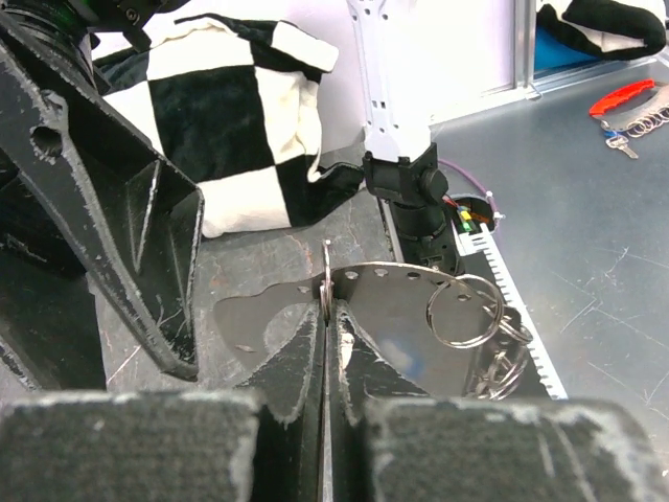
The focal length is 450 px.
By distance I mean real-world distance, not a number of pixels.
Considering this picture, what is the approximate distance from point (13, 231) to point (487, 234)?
21.10 inches

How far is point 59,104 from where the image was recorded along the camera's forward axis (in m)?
0.135

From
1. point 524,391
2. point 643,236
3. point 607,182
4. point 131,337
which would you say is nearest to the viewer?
point 524,391

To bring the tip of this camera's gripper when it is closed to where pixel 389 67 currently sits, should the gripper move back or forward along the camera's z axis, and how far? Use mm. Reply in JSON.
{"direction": "forward", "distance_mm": 293}

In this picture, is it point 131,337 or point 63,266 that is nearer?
point 63,266

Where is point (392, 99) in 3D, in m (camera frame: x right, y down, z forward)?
(0.059, -0.154, 0.461)

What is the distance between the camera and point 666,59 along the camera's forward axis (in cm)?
75.0

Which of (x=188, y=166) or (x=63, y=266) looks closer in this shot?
(x=63, y=266)

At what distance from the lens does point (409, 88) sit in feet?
1.506

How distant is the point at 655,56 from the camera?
76.6cm

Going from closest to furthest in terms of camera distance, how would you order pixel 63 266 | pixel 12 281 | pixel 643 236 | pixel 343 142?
pixel 12 281, pixel 63 266, pixel 643 236, pixel 343 142

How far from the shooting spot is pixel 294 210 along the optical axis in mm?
687

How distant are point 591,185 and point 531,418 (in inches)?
26.31

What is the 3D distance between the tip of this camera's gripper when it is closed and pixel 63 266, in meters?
0.111

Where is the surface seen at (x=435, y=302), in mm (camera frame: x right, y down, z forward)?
(31, 16, 137)

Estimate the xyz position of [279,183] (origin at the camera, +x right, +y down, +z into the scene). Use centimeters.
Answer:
(-8.0, -9.9, 66.4)

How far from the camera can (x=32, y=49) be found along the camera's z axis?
131mm

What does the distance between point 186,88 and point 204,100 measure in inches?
1.17

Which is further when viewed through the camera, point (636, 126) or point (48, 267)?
point (636, 126)

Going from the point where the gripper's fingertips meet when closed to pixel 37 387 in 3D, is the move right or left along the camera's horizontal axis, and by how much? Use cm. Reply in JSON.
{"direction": "left", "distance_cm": 8.9}

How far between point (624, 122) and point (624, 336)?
1.232ft

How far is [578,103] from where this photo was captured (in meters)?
0.734

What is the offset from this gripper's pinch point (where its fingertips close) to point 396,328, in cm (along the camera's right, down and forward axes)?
(2.2, 0.5, -0.7)

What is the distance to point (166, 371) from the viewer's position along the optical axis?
136mm

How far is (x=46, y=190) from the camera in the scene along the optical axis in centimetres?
13.0

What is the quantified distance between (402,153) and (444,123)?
0.346m

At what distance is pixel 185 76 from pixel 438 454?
688 millimetres
